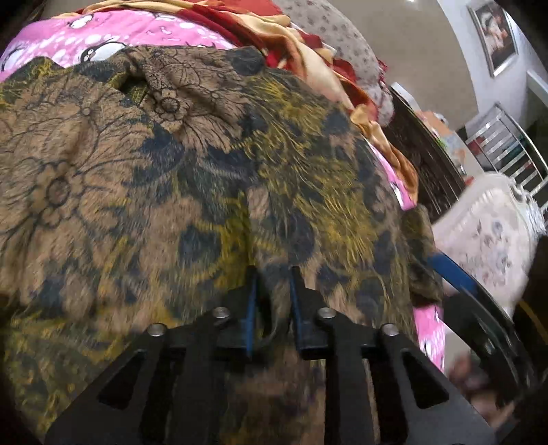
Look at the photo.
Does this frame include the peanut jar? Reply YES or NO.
NO
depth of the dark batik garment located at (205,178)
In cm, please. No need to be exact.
roughly 13 centimeters
